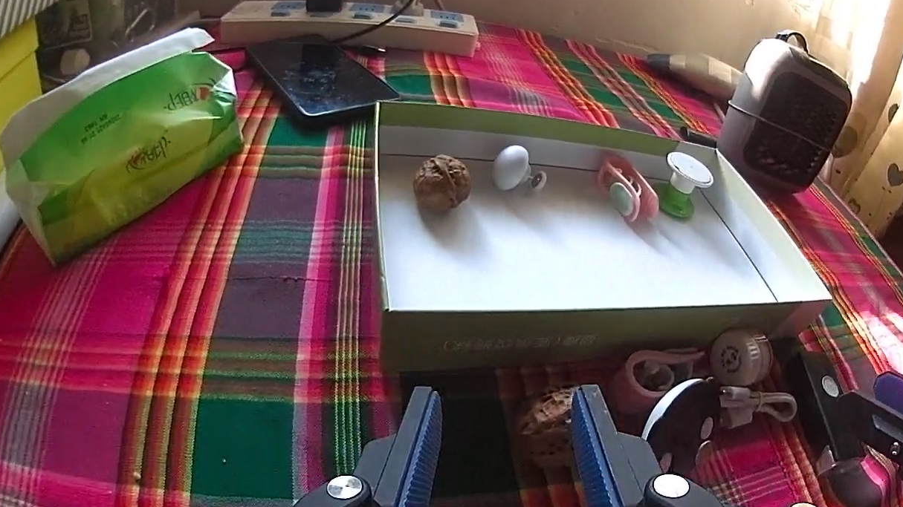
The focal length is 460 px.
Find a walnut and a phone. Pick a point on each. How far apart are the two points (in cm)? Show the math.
Walnut: at (441, 180), depth: about 21.1 cm
Phone: at (320, 83), depth: about 27.9 cm
Gap across the image: about 13.4 cm
Depth gap = 27.9 - 21.1 = 6.8 cm
Straight-line distance = sqrt(gap across the image^2 + depth gap^2) = sqrt(13.4^2 + 6.8^2) = 15.0 cm
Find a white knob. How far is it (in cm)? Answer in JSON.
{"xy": [511, 166], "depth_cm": 23.7}
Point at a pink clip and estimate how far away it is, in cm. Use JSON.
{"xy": [626, 198], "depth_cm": 25.8}
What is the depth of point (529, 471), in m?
0.149
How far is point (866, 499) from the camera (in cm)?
16.4
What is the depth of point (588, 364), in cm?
18.5
